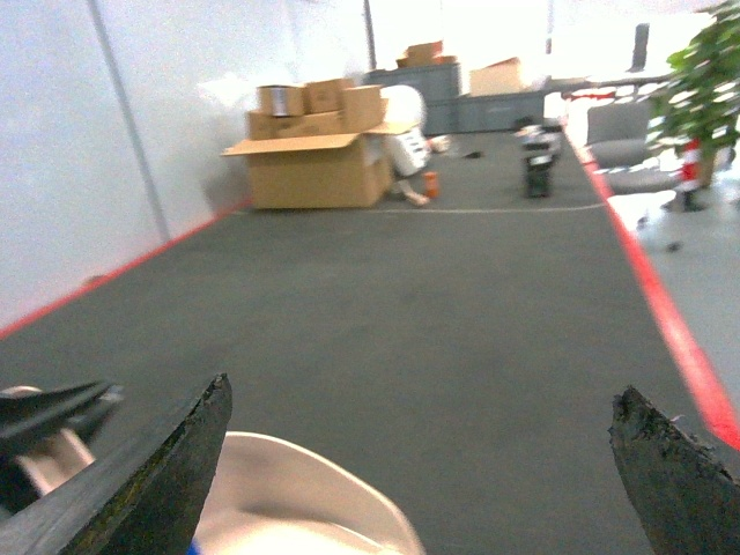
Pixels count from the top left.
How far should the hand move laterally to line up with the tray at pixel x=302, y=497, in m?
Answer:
left by 0.061
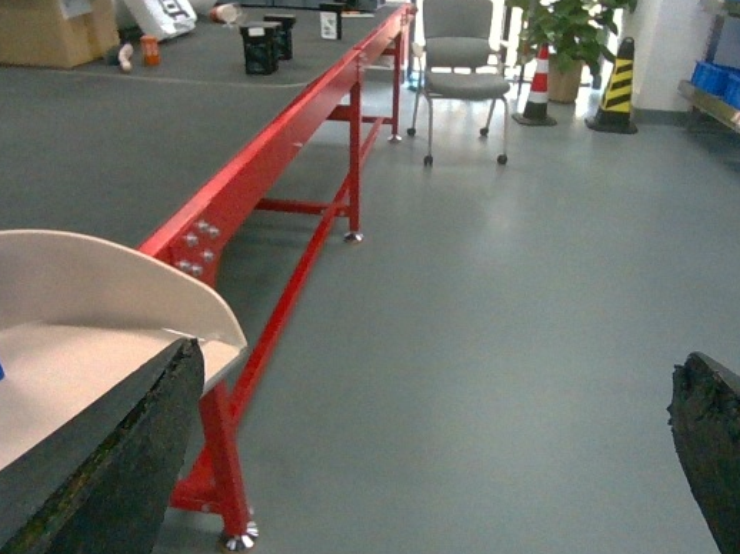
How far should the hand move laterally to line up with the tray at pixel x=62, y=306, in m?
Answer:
left by 0.204
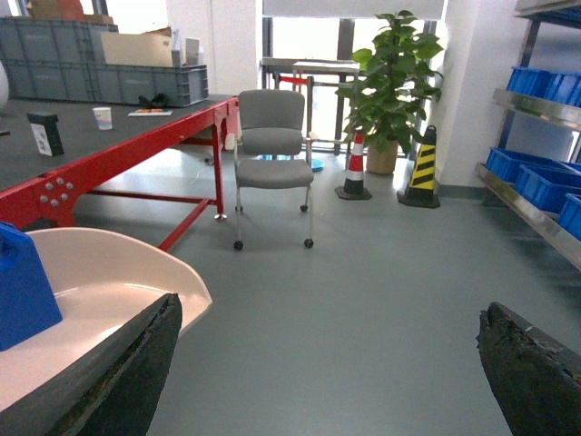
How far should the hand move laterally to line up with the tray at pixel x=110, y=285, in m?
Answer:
left by 0.186
